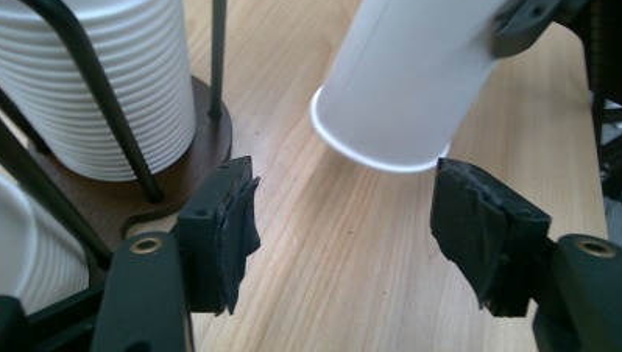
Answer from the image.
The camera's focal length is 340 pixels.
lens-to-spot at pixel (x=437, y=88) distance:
15 cm
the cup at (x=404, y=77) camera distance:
15 cm
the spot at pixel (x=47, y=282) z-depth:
12 cm
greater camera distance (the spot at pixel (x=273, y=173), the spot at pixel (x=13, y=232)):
The spot at pixel (x=273, y=173)
